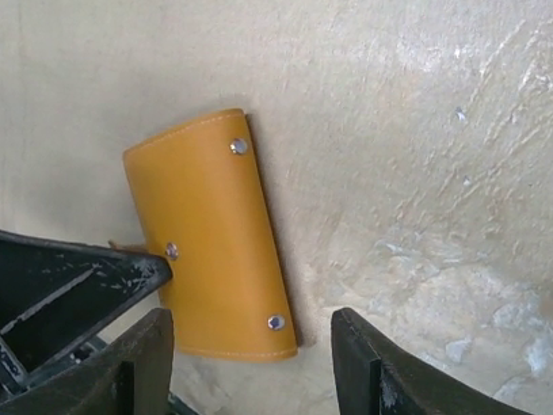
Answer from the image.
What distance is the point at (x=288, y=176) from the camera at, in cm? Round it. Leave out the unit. 22
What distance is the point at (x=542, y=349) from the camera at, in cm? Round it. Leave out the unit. 16
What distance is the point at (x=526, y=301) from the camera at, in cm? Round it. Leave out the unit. 16
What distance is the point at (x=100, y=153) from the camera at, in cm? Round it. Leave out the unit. 31
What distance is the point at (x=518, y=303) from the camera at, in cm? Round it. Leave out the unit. 16
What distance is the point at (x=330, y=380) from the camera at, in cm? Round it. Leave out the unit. 22
